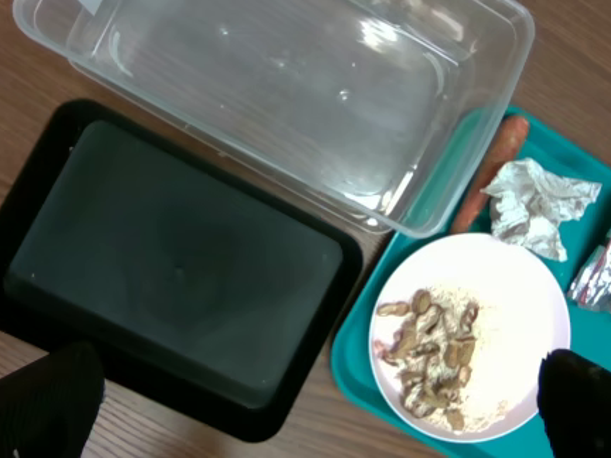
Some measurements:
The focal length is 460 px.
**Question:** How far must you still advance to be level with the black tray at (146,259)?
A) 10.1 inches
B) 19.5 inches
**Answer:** A)

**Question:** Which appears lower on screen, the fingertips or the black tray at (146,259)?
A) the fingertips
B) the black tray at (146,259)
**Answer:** A)

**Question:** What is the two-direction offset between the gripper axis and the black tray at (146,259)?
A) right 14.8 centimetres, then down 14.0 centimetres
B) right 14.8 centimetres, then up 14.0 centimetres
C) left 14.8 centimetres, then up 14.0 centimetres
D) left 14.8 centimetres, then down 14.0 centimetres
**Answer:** D)

